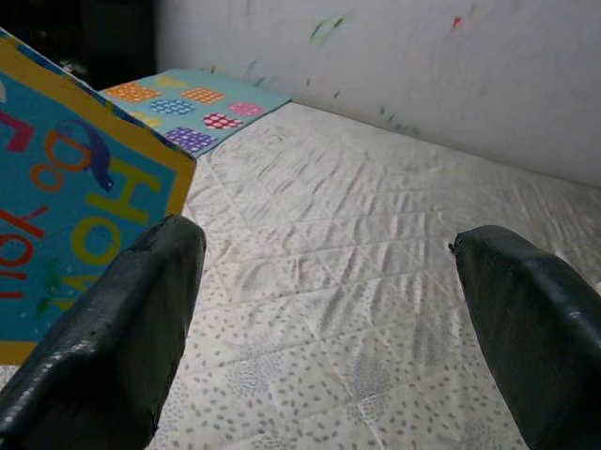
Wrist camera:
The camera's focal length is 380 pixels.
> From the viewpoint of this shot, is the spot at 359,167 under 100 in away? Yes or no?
Yes.
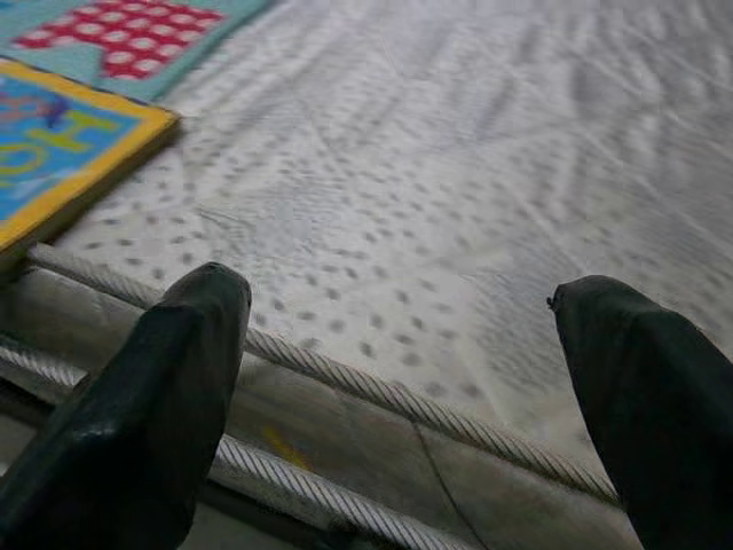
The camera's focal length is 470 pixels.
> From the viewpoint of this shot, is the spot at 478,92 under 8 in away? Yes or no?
No.
